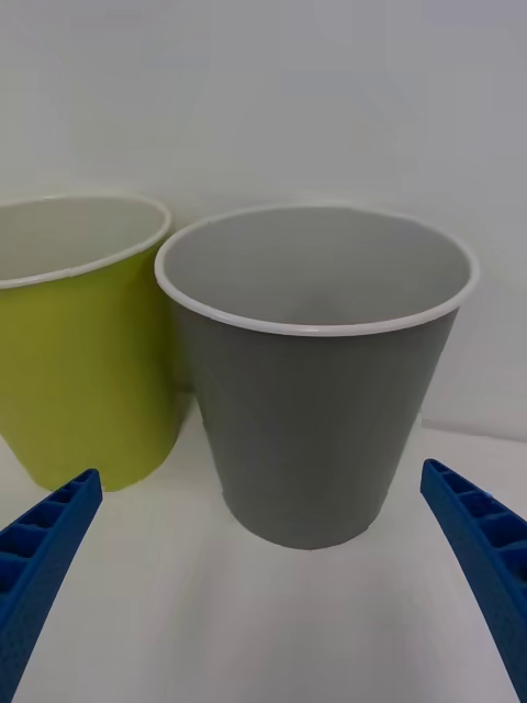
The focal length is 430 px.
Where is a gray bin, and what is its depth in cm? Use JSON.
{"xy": [310, 365], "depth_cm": 21.9}
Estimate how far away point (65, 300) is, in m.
0.274
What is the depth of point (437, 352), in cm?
25.6
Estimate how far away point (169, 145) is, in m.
0.359
